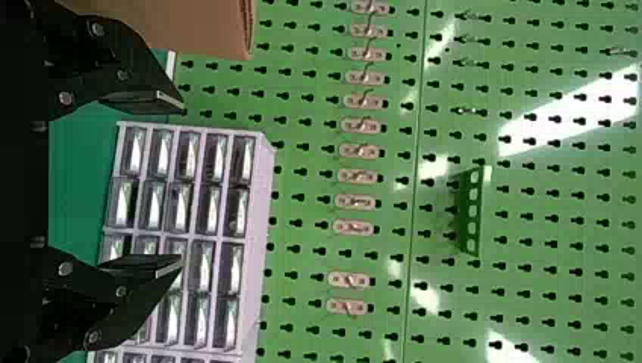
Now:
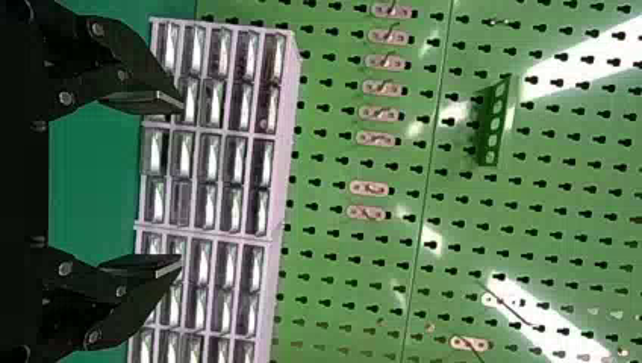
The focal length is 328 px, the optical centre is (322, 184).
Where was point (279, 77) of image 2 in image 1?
[248, 179]
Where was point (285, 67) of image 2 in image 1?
[255, 167]
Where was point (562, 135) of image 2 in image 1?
[540, 217]
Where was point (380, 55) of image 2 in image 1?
[354, 143]
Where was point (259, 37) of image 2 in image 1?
[228, 139]
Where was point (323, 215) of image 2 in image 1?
[301, 310]
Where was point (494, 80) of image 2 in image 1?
[468, 166]
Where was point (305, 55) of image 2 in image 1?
[278, 145]
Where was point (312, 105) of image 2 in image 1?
[287, 194]
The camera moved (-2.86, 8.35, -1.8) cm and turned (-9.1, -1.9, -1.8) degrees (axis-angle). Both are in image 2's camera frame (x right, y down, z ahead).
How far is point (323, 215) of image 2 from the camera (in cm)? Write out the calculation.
In image 1: (301, 310)
Lens distortion: small
Without the rotation = (301, 310) rotated by (9.1, 1.9, 1.8) degrees = (310, 253)
Parallax in y = 253 - 215 = 38 px
Pixels from centre = 253 - 184 = 69 px
Depth = (focal length · move down - pixels from centre · move ahead) / parallax = (328 · 8.35 - 69 · (-1.8)) / 38 = (2738.8 - (-124.2)) / 38 = 2863 / 38 = 75.3 cm
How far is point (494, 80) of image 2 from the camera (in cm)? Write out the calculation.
In image 1: (468, 166)
Lens distortion: small
Without the rotation = (468, 166) rotated by (9.1, 1.9, 1.8) degrees = (486, 117)
Parallax in y = 117 - 80 = 37 px
Pixels from centre = 117 - 184 = -67 px
Depth = (focal length · move down - pixels from centre · move ahead) / parallax = (328 · 8.35 - (-67) · (-1.8)) / 37 = (2738.8 - 120.6) / 37 = 2618.2 / 37 = 70.8 cm
